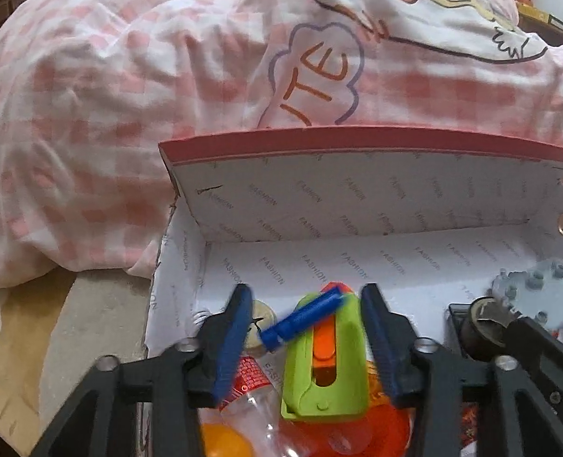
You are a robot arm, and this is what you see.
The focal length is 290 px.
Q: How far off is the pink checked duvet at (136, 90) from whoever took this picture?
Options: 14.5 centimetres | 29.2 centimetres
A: 14.5 centimetres
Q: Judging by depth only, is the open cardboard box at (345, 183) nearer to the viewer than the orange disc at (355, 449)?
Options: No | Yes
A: No
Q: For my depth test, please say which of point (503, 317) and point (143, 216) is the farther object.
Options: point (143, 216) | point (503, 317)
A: point (143, 216)
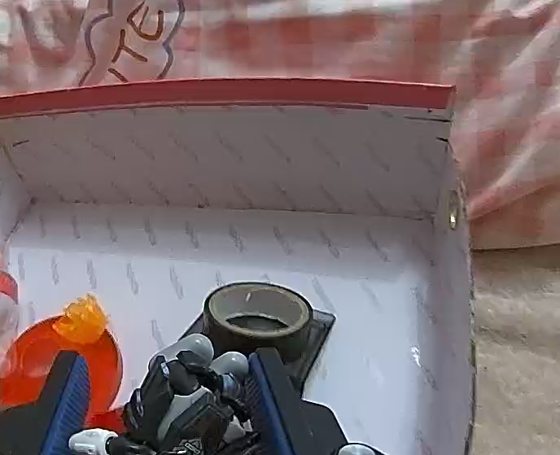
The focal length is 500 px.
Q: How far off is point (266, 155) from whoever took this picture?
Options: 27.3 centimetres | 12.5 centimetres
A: 27.3 centimetres
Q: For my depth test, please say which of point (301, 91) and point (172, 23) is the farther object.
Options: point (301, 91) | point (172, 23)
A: point (172, 23)
